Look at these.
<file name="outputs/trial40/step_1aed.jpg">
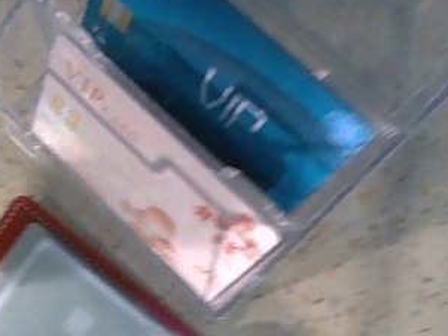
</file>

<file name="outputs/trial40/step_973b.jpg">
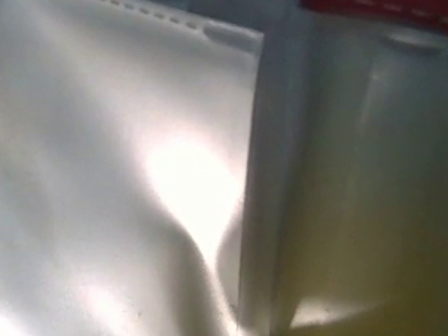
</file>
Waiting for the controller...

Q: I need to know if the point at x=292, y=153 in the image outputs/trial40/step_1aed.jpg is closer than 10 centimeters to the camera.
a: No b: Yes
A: a
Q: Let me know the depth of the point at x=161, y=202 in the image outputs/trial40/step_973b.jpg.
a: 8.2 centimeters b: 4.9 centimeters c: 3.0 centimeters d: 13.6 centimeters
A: a
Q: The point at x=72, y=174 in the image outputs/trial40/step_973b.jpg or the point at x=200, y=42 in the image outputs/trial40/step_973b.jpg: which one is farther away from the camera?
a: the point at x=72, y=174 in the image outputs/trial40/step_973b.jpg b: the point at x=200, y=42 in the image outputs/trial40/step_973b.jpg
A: a
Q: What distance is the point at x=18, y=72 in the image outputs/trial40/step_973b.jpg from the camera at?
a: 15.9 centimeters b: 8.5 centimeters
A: b
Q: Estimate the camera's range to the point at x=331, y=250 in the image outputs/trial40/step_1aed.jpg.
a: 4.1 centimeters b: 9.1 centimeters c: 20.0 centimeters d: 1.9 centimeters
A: c
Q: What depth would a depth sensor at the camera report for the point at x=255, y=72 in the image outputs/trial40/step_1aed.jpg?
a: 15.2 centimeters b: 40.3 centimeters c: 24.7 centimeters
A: a
